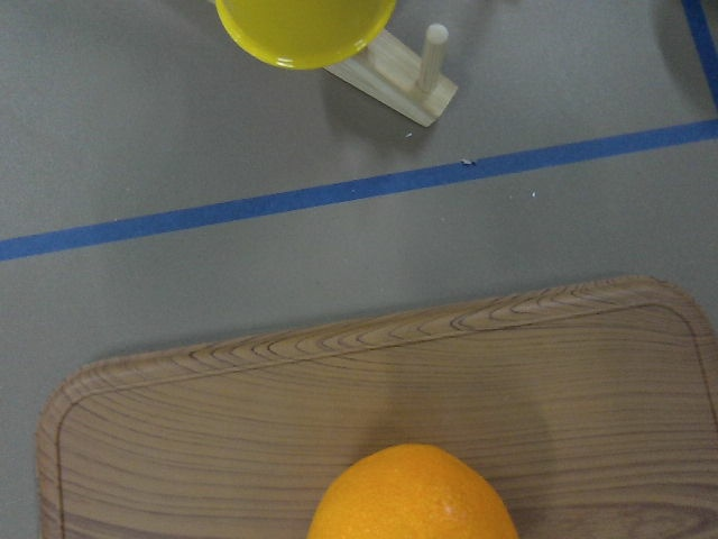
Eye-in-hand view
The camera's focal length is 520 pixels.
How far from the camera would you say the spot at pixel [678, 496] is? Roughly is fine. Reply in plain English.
The camera is separated from the spot at pixel [678, 496] by 0.22 metres.

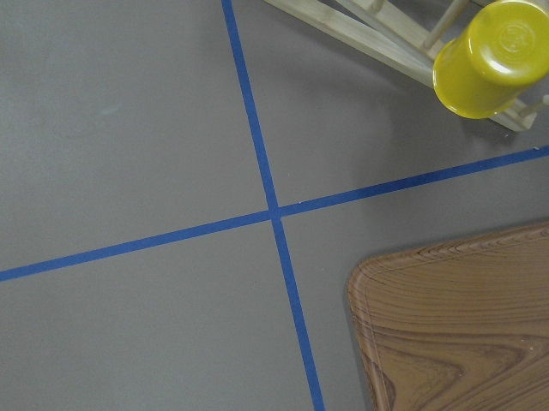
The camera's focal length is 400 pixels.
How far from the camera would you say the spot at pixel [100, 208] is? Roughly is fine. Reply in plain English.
The camera is separated from the spot at pixel [100, 208] by 0.40 metres.

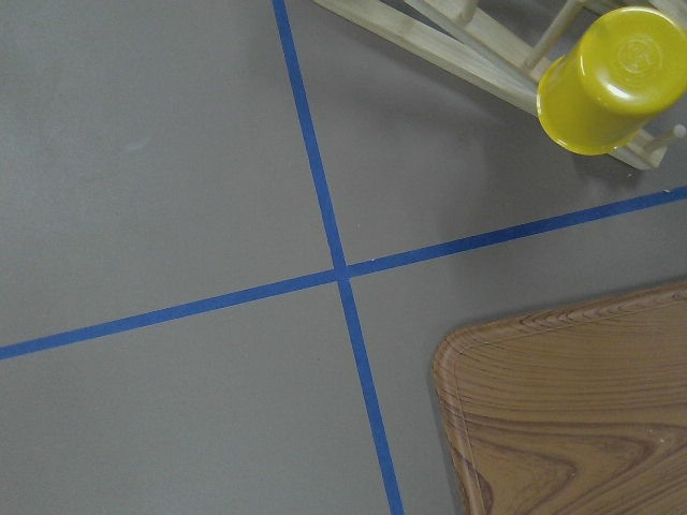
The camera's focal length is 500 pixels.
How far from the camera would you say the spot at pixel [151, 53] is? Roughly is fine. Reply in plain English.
The camera is separated from the spot at pixel [151, 53] by 0.41 metres.

